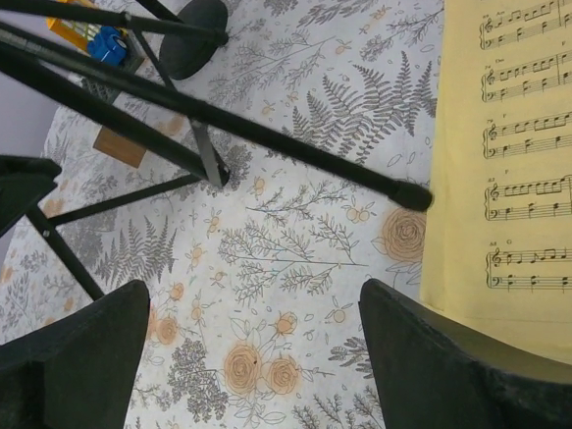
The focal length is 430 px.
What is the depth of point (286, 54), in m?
0.425
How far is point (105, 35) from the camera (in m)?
0.633
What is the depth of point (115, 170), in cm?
58.8
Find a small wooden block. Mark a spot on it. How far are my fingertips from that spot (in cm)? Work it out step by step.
Where the fingertips would meet: at (253, 287), depth ≈ 14.9 cm
Small wooden block: at (109, 147), depth ≈ 51.3 cm
Forward = object depth − fingertip depth = 51.3 − 14.9 = 36.4 cm
Right of the fingertips ≈ -17.7 cm
Down from the fingertips ≈ -12.5 cm
Distance = √(forward² + right² + down²) = √(36.4² + (-17.7)² + (-12.5)²) = 42.4 cm
